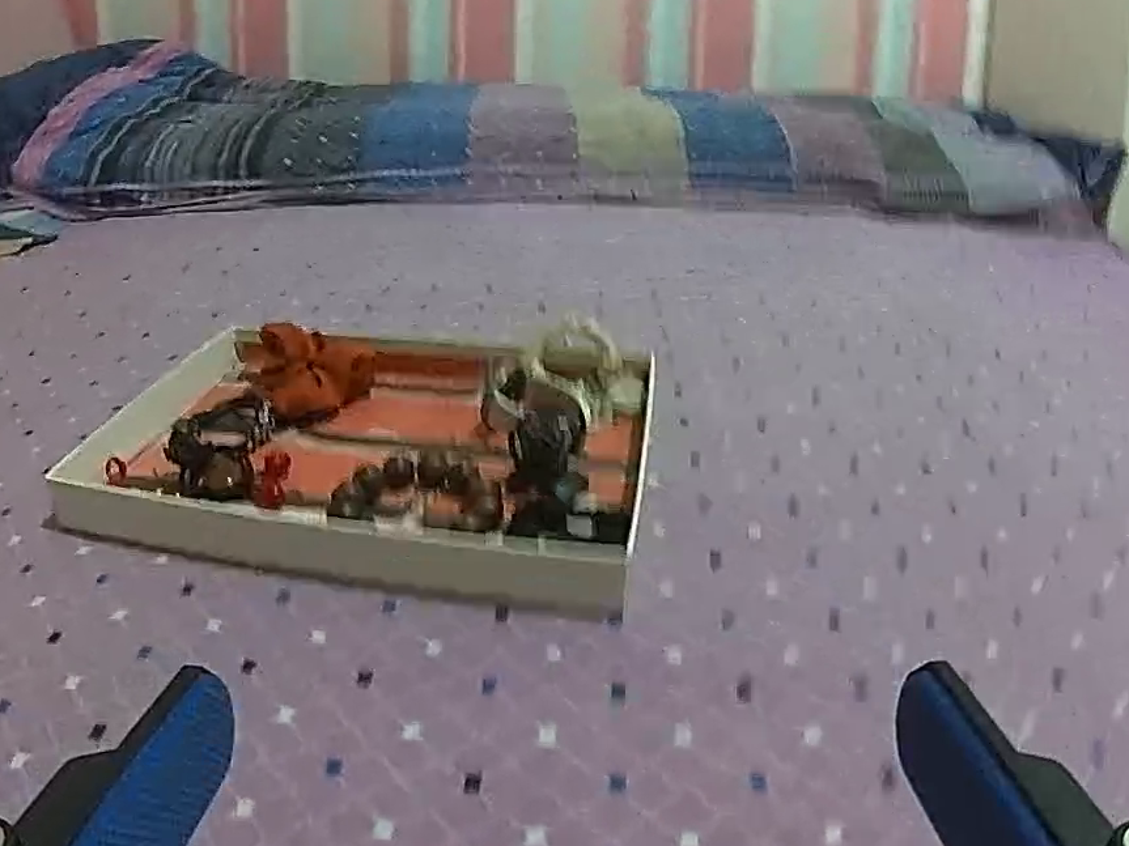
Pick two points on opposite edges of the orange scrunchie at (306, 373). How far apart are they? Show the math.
Real size ≈ 8.3 cm
Edge pixels: (253, 366), (369, 389)
Size in the image = √((369 − 253)² + (389 − 366)²) = 118 px
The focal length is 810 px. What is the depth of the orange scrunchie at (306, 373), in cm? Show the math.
Distance from the camera = focal length × real size ÷ size in the image = 810 × 8.3 ÷ 118 = 57.0 cm
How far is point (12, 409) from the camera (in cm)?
54.9
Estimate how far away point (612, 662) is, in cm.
34.3
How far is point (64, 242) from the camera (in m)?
1.021
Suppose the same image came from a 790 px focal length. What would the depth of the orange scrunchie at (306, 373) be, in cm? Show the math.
Distance from the camera = focal length × real size ÷ size in the image = 790 × 8.3 ÷ 118 = 55.6 cm
